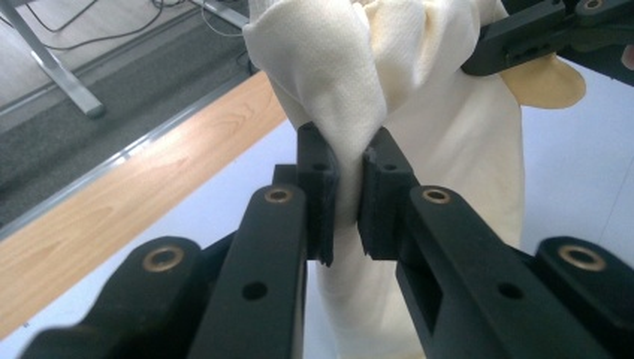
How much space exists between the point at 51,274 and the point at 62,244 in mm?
27

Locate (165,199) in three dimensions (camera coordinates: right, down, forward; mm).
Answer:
(-148, 19, 316)

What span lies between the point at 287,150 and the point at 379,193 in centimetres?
24.8

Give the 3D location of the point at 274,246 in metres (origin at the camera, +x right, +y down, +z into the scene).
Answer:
(-0.008, 0.013, 0.063)

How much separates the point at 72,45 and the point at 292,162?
160.8 cm

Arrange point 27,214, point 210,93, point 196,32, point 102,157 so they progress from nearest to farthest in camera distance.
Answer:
point 27,214
point 102,157
point 210,93
point 196,32

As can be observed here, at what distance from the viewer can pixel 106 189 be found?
0.320 metres

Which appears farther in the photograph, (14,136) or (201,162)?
(14,136)

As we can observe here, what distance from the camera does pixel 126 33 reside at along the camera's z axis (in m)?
1.469

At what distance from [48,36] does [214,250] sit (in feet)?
6.223

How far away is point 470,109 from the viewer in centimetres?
16.4

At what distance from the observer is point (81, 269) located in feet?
0.903

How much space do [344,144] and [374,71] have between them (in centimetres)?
2.3

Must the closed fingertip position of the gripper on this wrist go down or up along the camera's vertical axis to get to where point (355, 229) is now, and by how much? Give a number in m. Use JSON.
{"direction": "down", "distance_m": 0.021}

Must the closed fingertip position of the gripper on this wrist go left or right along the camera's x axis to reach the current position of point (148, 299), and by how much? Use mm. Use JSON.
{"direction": "left", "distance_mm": 33}

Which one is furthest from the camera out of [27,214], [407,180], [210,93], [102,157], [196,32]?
[196,32]

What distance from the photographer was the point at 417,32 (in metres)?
0.102

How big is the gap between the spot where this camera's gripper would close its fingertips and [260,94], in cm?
31.8

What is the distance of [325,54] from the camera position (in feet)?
0.297

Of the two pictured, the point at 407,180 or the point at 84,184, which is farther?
the point at 84,184

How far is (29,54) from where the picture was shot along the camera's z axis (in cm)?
135.1

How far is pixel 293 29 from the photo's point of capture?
89mm

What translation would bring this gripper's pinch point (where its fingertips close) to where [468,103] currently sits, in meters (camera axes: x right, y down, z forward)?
(0.072, -0.034, 0.056)

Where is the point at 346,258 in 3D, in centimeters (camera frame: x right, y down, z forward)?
(1.0, 2.6, 10.9)

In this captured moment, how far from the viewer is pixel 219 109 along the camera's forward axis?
384mm

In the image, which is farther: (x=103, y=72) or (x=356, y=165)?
(x=103, y=72)

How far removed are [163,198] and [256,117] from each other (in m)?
0.136
